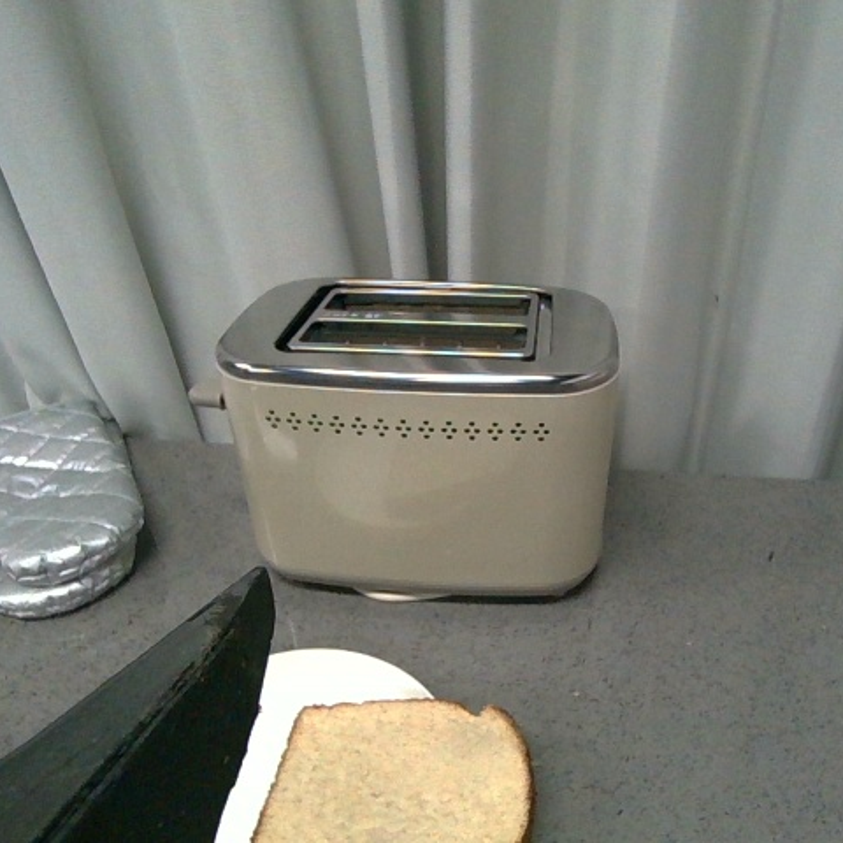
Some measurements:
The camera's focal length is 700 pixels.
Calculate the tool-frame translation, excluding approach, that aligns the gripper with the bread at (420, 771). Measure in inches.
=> 1.7 in to the left, then 9.9 in down.
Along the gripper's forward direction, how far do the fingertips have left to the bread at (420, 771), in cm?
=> ~13.9 cm.
